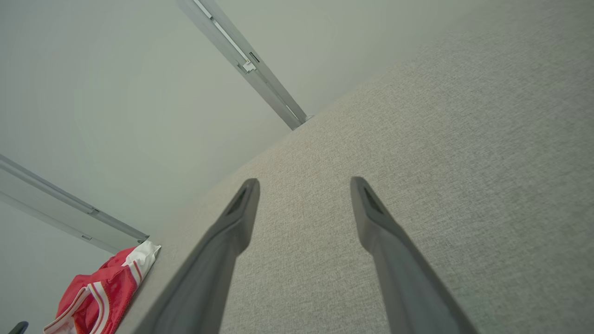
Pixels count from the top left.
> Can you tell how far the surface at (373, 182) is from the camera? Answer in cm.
22.1 cm from the camera.
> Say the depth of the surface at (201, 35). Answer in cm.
Roughly 54.3 cm from the viewpoint.
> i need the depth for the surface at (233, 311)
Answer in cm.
The depth is 23.3 cm.
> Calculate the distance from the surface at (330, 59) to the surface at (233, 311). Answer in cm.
My estimate is 57.1 cm.
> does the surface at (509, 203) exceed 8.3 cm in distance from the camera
yep
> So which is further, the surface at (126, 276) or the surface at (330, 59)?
The surface at (330, 59) sits farther back.
